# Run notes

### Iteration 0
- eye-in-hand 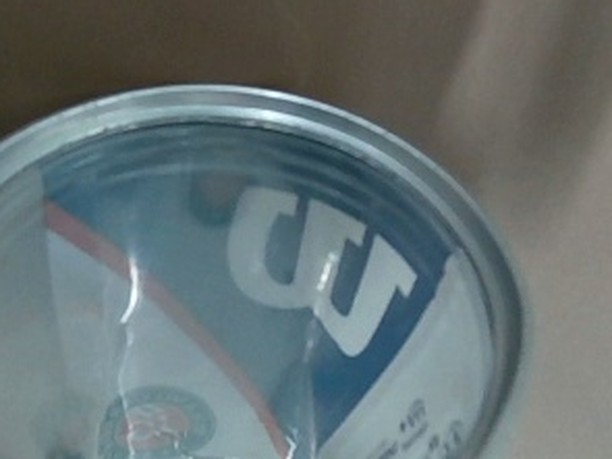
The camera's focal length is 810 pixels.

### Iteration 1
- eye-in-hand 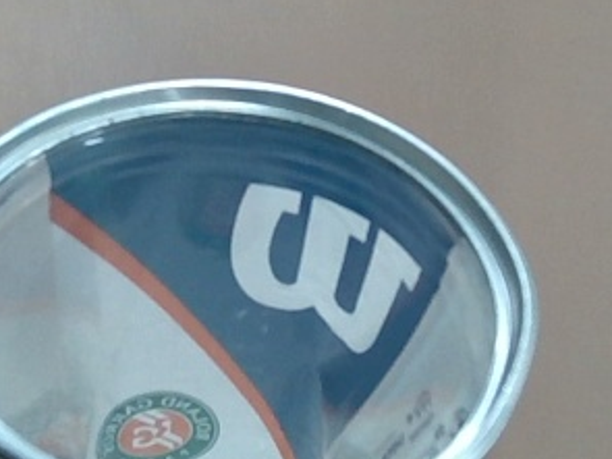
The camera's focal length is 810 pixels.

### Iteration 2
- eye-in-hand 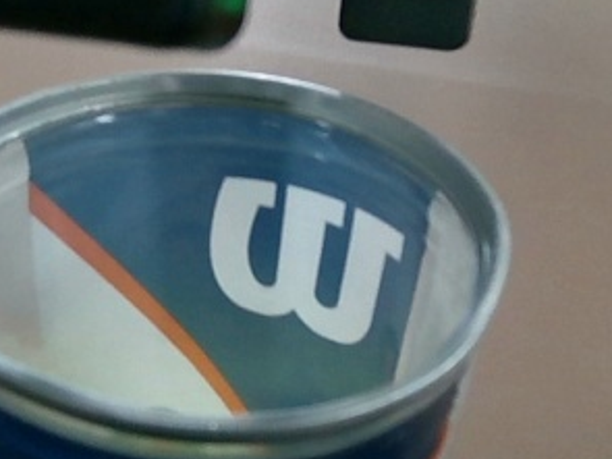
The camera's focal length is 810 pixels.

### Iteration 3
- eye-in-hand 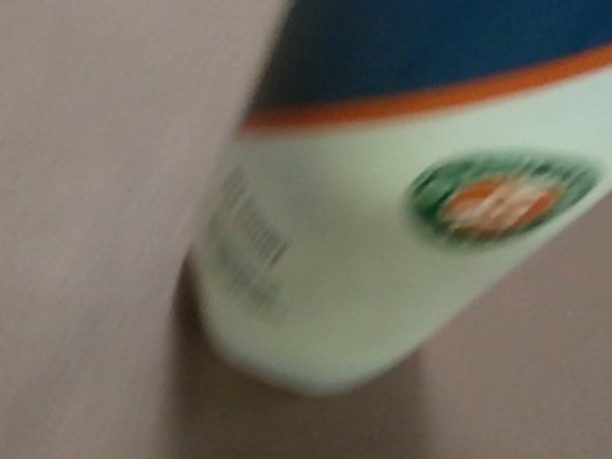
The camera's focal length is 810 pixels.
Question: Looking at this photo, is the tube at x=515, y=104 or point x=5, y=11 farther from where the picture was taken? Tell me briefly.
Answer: Probably point x=5, y=11.

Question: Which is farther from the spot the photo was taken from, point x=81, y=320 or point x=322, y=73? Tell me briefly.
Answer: Point x=81, y=320.

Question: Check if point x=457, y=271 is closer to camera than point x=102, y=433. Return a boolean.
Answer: true

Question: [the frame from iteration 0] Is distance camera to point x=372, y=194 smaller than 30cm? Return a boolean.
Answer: true

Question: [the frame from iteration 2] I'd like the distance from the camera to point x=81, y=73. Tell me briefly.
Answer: Its depth is about 49.1cm.

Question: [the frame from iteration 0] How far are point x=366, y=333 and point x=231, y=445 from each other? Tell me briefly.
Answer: I get 3.5cm.

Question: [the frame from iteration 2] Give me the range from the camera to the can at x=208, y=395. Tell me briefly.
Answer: 16.3cm or so.

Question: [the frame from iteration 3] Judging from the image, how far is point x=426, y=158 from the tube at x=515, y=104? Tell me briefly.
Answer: Somewhere around 1.9cm.

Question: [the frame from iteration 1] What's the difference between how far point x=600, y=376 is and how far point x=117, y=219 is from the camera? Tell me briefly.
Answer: Point x=600, y=376 sits 22.6cm further back.

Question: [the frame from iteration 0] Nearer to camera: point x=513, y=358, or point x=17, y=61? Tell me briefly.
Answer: Going with point x=17, y=61.

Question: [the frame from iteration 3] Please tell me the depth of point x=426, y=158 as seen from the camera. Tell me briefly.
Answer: I'd say 12.9cm.

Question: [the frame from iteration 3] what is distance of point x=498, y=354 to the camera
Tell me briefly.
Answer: Approximately 25.5cm.

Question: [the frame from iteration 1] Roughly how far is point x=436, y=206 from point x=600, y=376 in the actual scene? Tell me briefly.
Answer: Roughly 26.5cm in a straight line.

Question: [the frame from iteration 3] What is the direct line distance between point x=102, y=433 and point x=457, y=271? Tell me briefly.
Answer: That's roughly 10.8cm.

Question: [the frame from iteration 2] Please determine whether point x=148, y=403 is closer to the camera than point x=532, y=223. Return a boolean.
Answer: true

